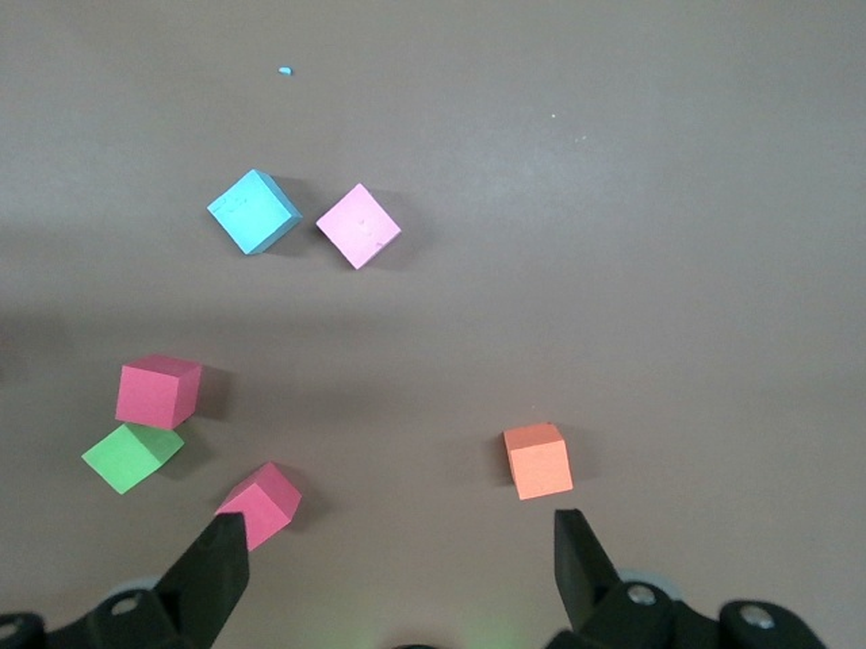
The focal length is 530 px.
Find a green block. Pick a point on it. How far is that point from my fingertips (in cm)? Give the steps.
Where the fingertips would meet: pixel (401, 517), depth ~ 16.4 cm
Green block: pixel (133, 452), depth ~ 54.8 cm
Forward = object depth - fingertip depth = 54.8 - 16.4 = 38.4 cm
Right of the fingertips ~ -30.9 cm
Down from the fingertips ~ 7.3 cm
Distance = sqrt(forward**2 + right**2 + down**2) = sqrt(38.4**2 + (-30.9)**2 + 7.3**2) = 49.8 cm
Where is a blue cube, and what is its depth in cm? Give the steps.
Position in the image: (253, 210)
Edge pixels: (232, 185), (277, 239)
Span in the image = sqrt((277 - 232)**2 + (239 - 185)**2) = 70 px
Actual span ~ 6.6 cm
Depth = focal length * actual span / span in the image = 530 * 6.6 / 70 = 50.0 cm
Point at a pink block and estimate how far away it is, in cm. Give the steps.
Position in the image: (356, 223)
Edge pixels: (338, 203), (379, 250)
Span in the image = sqrt((379 - 338)**2 + (250 - 203)**2) = 62 px
Actual span ~ 6.1 cm
Depth = focal length * actual span / span in the image = 530 * 6.1 / 62 = 52.1 cm
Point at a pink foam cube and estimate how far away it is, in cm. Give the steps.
Position in the image: (265, 496)
Edge pixels: (242, 483), (280, 528)
Span in the image = sqrt((280 - 242)**2 + (528 - 483)**2) = 59 px
Actual span ~ 6.5 cm
Depth = focal length * actual span / span in the image = 530 * 6.5 / 59 = 58.4 cm
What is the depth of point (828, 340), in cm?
60.9
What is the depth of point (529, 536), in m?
0.646
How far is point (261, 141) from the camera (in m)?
0.557
